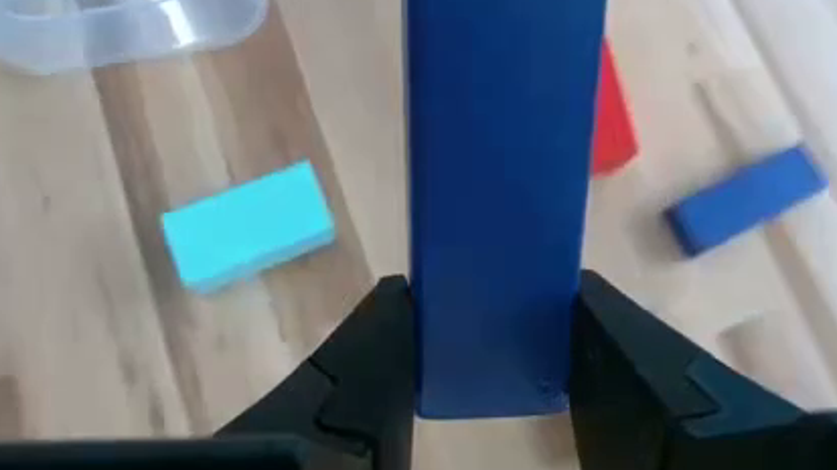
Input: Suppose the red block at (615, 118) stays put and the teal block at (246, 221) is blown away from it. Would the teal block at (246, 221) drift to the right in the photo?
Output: No.
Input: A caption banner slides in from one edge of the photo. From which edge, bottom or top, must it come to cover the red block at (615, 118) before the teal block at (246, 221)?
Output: Top.
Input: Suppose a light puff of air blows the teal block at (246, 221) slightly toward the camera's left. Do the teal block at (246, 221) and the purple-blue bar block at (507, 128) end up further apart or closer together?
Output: Further apart.
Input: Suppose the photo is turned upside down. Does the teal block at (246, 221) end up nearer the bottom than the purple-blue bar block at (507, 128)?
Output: No.
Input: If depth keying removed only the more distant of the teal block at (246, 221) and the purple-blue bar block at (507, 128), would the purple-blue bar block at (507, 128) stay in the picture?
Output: Yes.
